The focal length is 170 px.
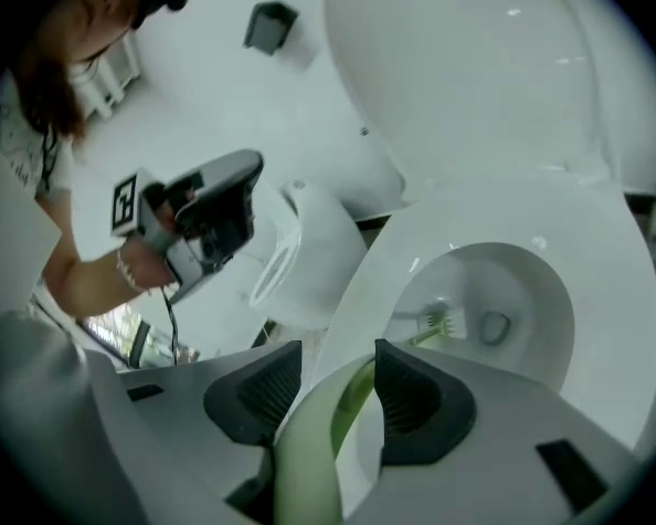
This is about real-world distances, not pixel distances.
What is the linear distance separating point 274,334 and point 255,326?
0.810 ft

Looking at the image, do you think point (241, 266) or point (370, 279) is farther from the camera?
point (241, 266)

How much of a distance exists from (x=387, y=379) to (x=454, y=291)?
26.3cm

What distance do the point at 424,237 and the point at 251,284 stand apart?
1.397 metres

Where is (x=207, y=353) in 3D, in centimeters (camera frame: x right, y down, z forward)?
(-106.1, 79.5, 118.5)

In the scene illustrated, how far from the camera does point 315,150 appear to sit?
77.4 cm

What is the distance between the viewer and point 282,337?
3.827 feet

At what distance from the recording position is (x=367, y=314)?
0.227 metres

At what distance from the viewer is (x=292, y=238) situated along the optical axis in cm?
73.4

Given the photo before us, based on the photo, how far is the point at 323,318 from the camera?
78.9cm

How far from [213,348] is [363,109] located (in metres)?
1.774

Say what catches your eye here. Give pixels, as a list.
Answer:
- toilet brush (309, 464)

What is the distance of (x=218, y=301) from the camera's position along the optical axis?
1.222m

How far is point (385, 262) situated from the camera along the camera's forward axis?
0.244 metres

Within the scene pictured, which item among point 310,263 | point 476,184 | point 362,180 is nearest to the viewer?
point 476,184

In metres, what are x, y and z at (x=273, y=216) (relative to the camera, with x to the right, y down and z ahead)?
(-0.299, -0.252, 0.871)

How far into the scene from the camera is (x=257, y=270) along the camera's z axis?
4.479 feet

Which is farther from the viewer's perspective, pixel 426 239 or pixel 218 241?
pixel 426 239
